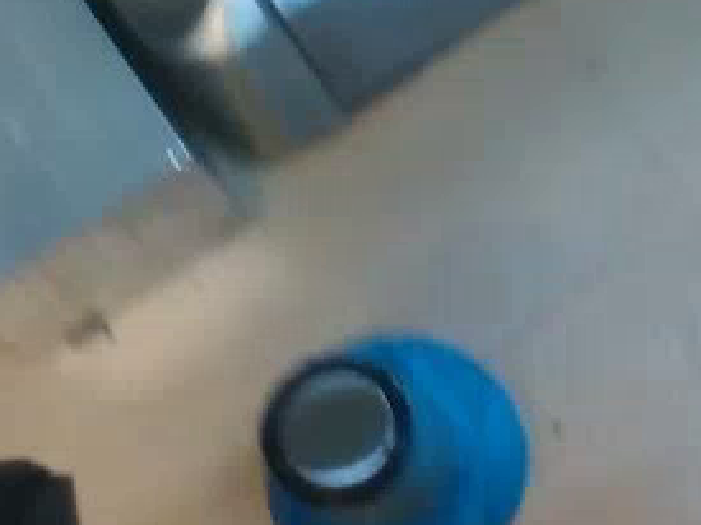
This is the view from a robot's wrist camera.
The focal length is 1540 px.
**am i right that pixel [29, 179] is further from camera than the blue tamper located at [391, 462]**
Yes

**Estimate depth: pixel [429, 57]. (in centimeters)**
Approximately 32.3 centimeters

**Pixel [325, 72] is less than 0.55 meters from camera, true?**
Yes

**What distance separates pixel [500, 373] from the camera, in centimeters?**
Approximately 30.8 centimeters

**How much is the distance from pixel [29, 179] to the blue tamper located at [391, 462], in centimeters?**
Approximately 8.7 centimeters

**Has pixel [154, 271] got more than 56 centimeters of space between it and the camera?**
No

